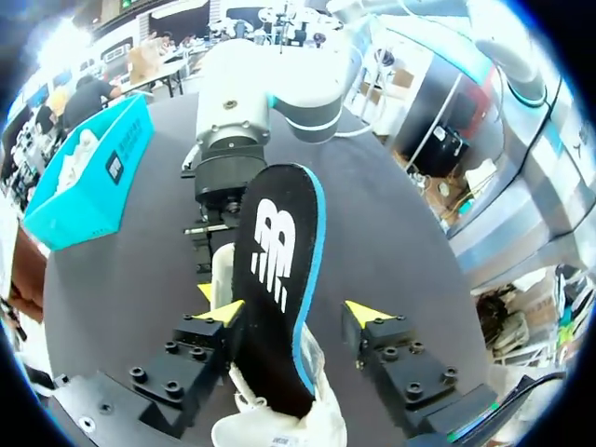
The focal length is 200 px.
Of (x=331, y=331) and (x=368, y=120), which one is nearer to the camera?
(x=331, y=331)

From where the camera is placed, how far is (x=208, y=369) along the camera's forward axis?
5.5cm

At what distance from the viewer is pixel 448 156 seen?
1.470m

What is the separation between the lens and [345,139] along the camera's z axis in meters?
0.465

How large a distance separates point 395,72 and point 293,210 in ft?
9.571

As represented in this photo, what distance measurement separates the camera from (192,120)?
18.02 inches

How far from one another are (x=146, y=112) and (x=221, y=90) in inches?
15.93

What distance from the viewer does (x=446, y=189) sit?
1.657 meters

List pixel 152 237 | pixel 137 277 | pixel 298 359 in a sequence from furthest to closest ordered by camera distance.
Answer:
pixel 152 237 → pixel 137 277 → pixel 298 359

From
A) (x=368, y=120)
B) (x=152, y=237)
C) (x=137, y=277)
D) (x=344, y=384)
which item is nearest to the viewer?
(x=344, y=384)

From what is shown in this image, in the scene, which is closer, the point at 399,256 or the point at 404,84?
the point at 399,256

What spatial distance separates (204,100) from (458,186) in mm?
2670

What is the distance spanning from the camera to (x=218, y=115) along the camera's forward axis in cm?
18.1

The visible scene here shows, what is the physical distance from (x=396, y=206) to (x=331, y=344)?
28.6 cm

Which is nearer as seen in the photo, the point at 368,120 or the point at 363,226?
the point at 363,226

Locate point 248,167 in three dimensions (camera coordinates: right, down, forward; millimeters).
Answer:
(-40, -51, 157)

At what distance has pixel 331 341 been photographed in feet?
0.736

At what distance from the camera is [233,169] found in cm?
15.2

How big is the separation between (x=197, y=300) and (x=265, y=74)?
319 millimetres

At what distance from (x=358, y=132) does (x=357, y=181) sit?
18.4cm

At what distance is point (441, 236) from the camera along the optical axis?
340 mm

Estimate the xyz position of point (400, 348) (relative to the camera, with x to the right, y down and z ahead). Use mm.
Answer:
(43, 49, 61)

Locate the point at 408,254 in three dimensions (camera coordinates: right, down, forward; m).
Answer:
(0.198, 0.047, 0.306)
